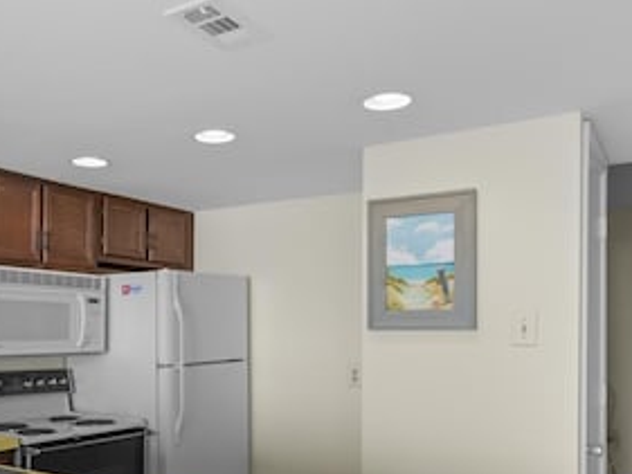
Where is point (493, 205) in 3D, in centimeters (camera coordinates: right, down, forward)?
(63, -10, 258)

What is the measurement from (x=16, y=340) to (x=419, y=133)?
2.00 m

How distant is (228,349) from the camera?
3858mm

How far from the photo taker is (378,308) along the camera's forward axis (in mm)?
2722

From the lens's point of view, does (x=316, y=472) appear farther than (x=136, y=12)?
Yes

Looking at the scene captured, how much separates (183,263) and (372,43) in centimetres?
259

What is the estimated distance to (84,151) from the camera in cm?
280

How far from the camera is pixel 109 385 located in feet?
11.6

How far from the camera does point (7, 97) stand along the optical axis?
7.05 ft

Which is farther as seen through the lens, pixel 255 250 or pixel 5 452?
pixel 255 250

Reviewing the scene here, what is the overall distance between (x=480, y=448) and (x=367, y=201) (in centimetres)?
105

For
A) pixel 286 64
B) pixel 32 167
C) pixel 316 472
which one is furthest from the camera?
pixel 316 472

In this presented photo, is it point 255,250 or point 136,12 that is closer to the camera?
point 136,12

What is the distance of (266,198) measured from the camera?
3.94m

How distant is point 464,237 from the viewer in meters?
2.61

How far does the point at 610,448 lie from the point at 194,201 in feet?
13.3

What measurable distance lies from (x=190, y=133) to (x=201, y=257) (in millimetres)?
1764

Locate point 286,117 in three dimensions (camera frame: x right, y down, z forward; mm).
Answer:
(-114, -406, 2452)

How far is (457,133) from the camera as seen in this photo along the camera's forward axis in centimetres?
267

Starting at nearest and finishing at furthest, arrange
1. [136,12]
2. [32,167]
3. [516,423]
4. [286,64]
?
[136,12]
[286,64]
[516,423]
[32,167]

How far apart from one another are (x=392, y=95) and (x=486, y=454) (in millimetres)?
1324

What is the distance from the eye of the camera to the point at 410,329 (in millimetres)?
2654

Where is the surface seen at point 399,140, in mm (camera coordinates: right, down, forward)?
(311, -361, 2766)
